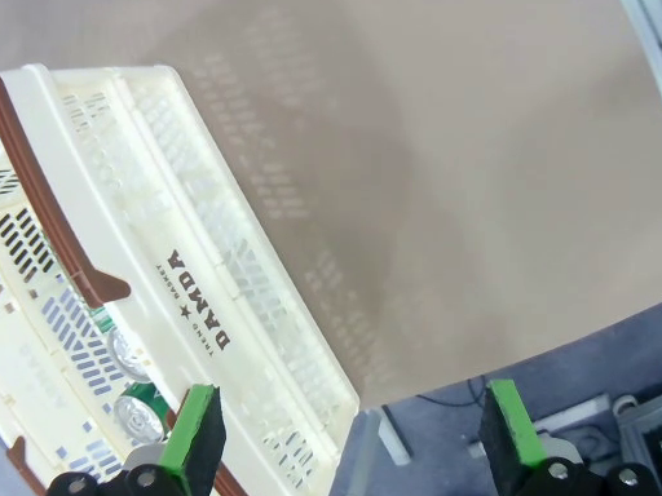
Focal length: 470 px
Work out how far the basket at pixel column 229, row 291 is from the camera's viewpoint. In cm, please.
The depth is 33.4 centimetres.
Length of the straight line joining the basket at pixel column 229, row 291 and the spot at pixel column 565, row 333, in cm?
The distance is about 28.8 centimetres.
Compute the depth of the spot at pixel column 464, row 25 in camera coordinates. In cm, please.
Roughly 31.8 centimetres.
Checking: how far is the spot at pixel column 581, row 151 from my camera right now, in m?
It's 0.328 metres away.
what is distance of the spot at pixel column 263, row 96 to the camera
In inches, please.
14.7 inches.
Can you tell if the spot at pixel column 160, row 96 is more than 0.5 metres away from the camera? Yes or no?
no
